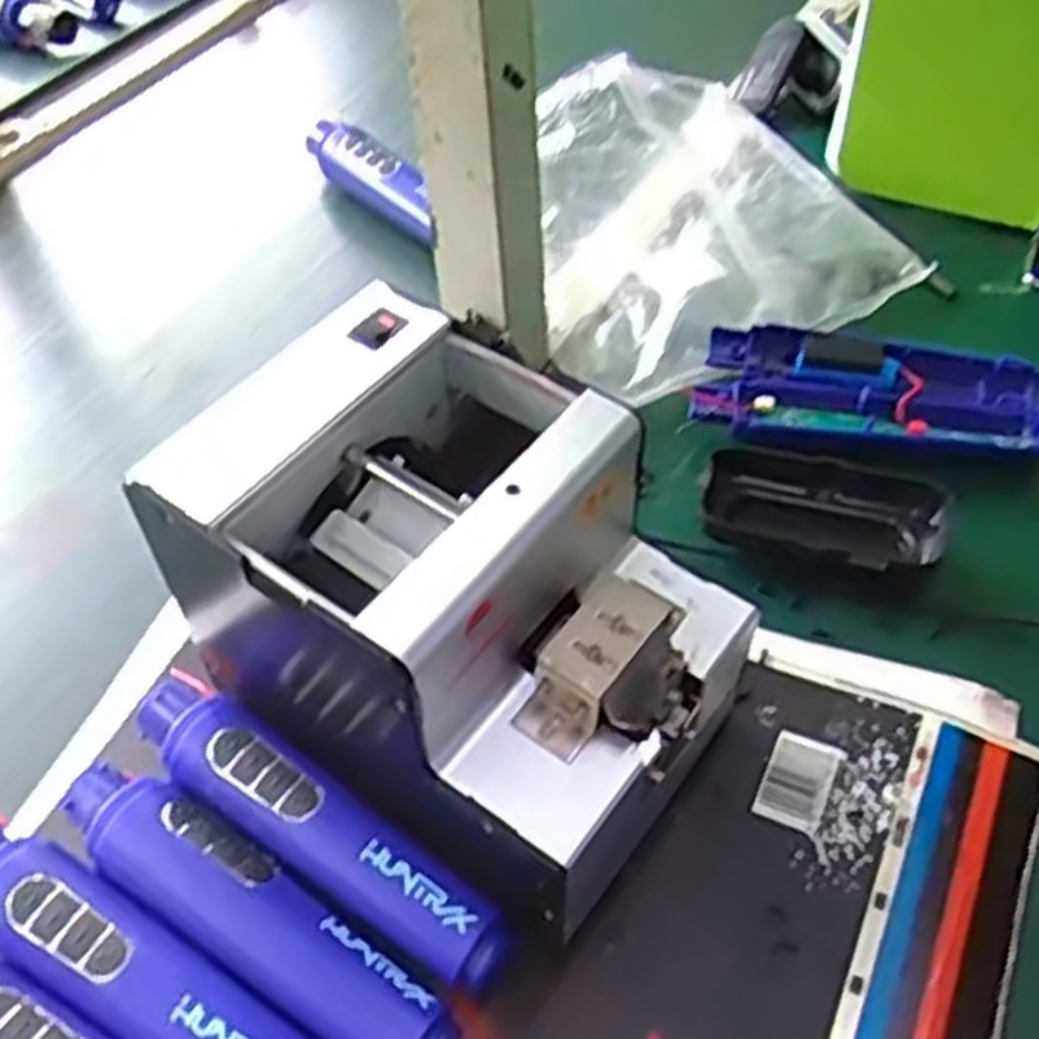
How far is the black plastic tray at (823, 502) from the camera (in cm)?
51.1
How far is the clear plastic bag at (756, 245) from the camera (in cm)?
61.7
